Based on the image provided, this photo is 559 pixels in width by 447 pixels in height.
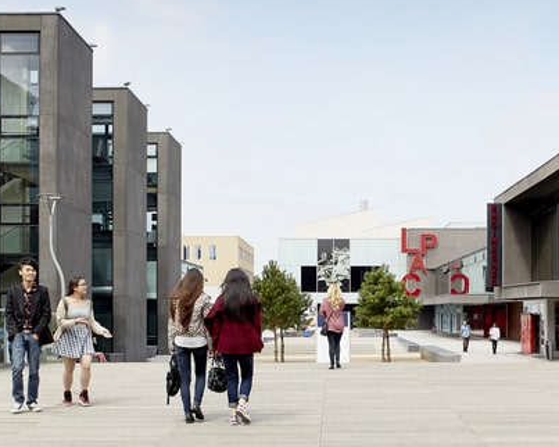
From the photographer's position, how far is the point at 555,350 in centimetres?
5140

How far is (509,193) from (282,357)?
15.0 m

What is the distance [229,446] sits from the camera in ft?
31.4

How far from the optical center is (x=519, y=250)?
60161mm

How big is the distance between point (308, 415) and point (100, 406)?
9.48 feet

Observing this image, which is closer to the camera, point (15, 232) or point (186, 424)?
point (186, 424)

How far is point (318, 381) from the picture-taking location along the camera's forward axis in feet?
54.2

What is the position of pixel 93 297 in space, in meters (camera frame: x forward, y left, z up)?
(49.06, 8.53, -3.40)

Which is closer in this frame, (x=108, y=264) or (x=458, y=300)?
(x=108, y=264)

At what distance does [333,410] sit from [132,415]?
2287mm

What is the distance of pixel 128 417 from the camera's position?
39.1ft

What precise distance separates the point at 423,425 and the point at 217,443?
235 cm

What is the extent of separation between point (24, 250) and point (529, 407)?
25.5 metres

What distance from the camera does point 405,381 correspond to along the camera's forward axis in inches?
641

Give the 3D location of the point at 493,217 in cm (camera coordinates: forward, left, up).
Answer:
(6088, -1227, 36)

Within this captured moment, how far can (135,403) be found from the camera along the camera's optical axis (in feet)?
44.2

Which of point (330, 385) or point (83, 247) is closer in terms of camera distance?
point (330, 385)

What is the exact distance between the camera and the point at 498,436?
1012cm

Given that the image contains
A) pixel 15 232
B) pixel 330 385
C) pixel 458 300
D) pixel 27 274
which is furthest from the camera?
pixel 458 300

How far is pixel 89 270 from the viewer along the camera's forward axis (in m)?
41.8

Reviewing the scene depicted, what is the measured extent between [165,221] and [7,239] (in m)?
27.3

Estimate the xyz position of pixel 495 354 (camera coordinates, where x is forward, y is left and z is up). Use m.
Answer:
(56.02, -11.38, -6.88)

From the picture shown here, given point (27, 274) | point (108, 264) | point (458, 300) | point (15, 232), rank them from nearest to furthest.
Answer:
point (27, 274) → point (15, 232) → point (108, 264) → point (458, 300)
